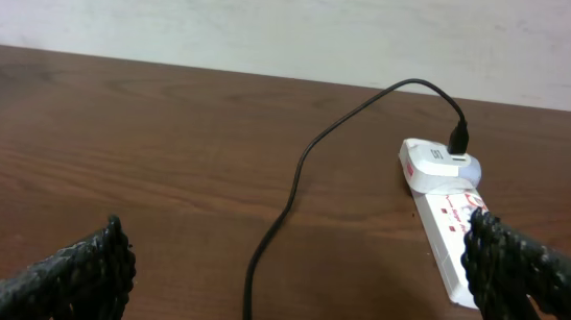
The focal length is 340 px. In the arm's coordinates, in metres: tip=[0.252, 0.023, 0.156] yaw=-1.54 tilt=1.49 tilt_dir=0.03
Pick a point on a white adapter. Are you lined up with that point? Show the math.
White adapter: at (444, 174)
Where the gripper would land if it went straight down: below the picture
Offset right in the picture ≈ 0.154 m
Offset up in the picture ≈ 0.199 m
Picture right, in the arm's axes = (cos(yaw), sin(yaw)) = (cos(-1.54), sin(-1.54)) = (0.031, -1.000)
Picture up, in the arm's axes = (-sin(yaw), cos(yaw)) = (1.000, 0.031)
Move = offset right × picture right + offset up × picture up = 0.154 × (0.031, -1.000) + 0.199 × (1.000, 0.031) = (0.204, -0.148) m
Goal = tip + move = (0.252, 0.023) + (0.204, -0.148) = (0.456, -0.125) m
Length of the move = √(0.204² + (-0.148)²) = 0.252 m
Lined up (within 0.02 m)? 0.252 ≥ 0.02, so no
